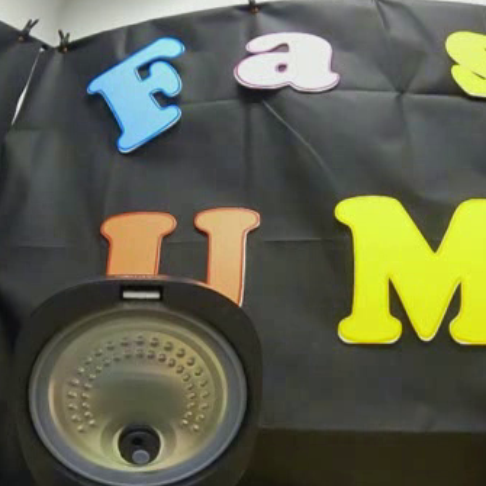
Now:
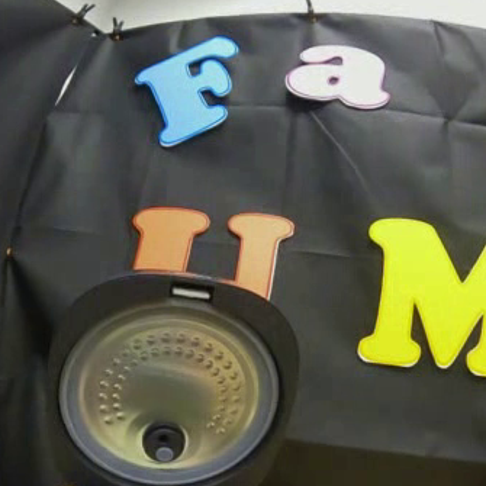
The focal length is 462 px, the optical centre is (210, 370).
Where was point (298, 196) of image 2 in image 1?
[260, 186]
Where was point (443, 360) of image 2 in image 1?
[425, 332]
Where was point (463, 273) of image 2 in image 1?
[434, 243]
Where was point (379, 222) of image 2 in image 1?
[344, 202]
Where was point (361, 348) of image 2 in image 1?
[342, 330]
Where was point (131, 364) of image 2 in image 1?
[95, 372]
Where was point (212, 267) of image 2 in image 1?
[182, 267]
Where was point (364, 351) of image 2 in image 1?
[345, 332]
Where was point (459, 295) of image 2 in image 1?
[433, 265]
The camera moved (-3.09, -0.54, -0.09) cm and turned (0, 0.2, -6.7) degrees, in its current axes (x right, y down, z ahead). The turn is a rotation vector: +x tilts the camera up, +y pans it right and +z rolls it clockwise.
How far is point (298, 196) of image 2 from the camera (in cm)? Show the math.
Match in image 1: (260, 186)
Lens distortion: too large to triangulate
Estimated depth ≈ 78.3 cm
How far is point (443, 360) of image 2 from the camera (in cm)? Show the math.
Match in image 1: (425, 332)
Lens distortion: too large to triangulate
Estimated depth ≈ 69.9 cm
